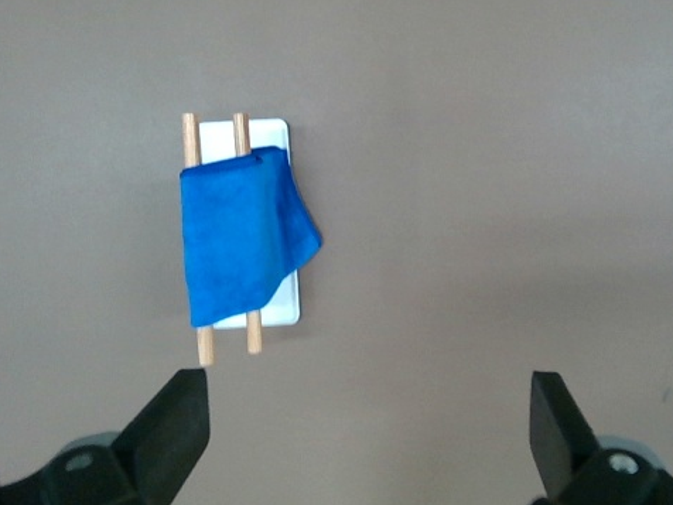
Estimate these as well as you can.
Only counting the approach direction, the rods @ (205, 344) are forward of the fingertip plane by 350 mm.
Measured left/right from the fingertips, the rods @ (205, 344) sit 181 mm to the left.
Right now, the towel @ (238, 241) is 396 mm from the gripper tips.
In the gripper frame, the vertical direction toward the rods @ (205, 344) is down.
